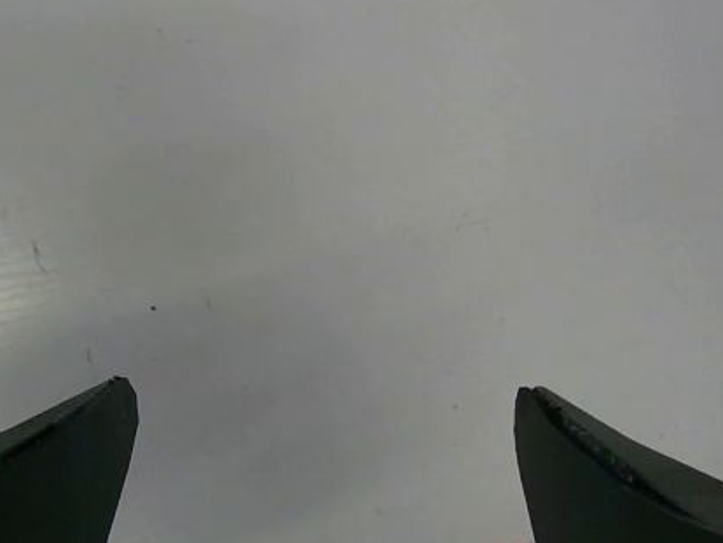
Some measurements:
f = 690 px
**The point at (673, 16) or the point at (428, 18): which one is farther away from the camera?**
I'd go with the point at (673, 16).

**how far away is the point at (407, 468) from the point at (695, 262)**
Best guess: 286 millimetres.

**Where along the depth axis is the point at (695, 262), counting from the camera?**
522 millimetres.

**i need the depth for the point at (407, 468)**
Approximately 399 millimetres.

**Find the distance between the point at (564, 535) and the camera.**
Around 114 millimetres.

**Looking at this photo, what's the depth of the point at (60, 358)?**
Its depth is about 320 millimetres.

**Tell me how far into the scene the point at (67, 378) sits, measured from the camera.**
About 321 millimetres.

